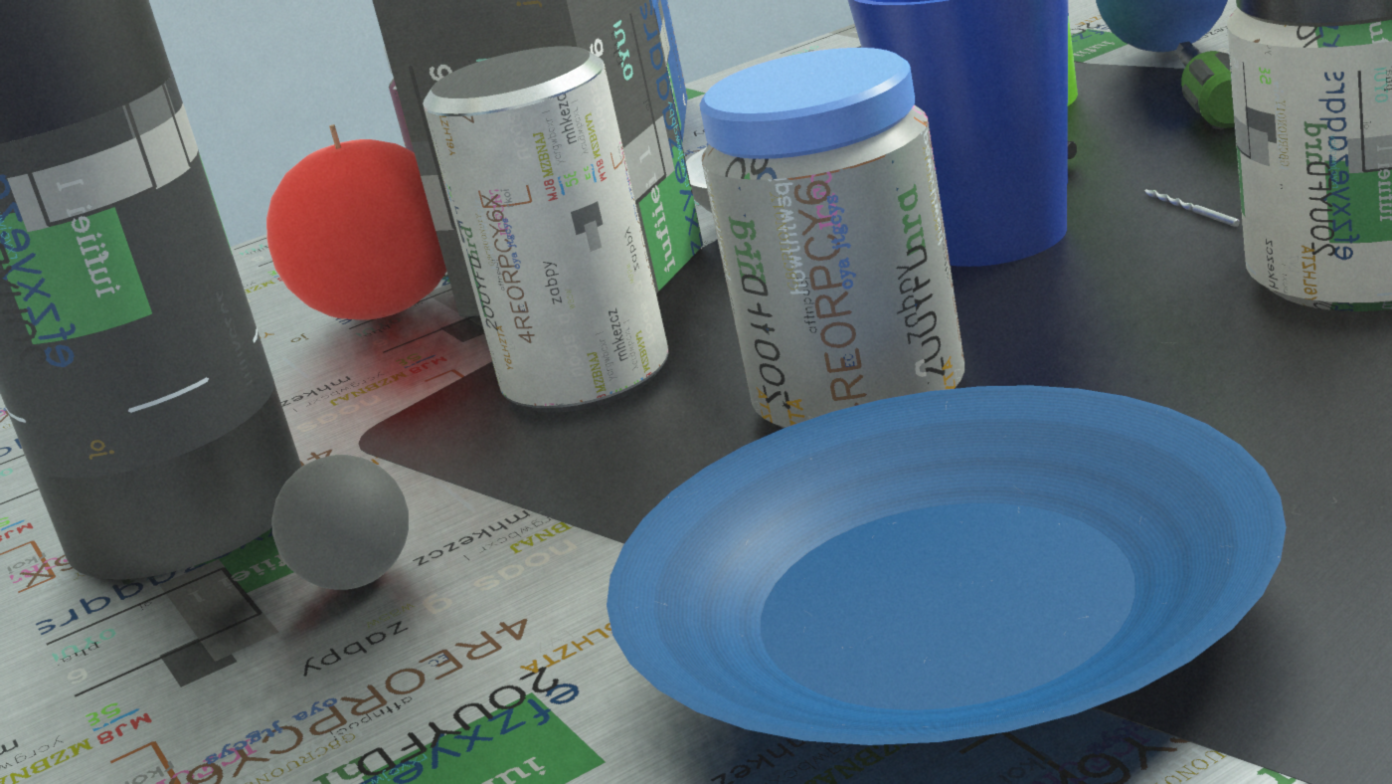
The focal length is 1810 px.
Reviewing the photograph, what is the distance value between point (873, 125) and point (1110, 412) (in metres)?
0.114

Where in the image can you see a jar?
[830, 233]

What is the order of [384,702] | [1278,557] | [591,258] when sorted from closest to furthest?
[1278,557] < [384,702] < [591,258]

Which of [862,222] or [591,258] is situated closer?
[862,222]

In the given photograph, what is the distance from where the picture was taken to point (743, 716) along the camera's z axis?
43.3 centimetres

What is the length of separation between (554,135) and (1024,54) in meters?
0.182

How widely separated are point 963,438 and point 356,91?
3.688 metres

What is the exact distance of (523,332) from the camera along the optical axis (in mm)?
654

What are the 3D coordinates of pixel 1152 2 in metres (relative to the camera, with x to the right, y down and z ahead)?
(0.224, -0.191, 0.885)

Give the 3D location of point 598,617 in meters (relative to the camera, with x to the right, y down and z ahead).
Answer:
(-0.029, 0.066, 0.533)

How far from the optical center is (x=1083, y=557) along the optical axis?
0.501 metres

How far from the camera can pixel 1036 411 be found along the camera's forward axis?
0.552 m

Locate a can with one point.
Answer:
(549,227)

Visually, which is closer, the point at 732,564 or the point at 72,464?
the point at 732,564

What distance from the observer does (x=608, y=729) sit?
48.0cm

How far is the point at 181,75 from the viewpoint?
390.7 cm

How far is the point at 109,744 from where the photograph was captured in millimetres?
523

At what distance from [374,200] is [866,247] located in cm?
26.7

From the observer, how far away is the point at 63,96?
0.552 m
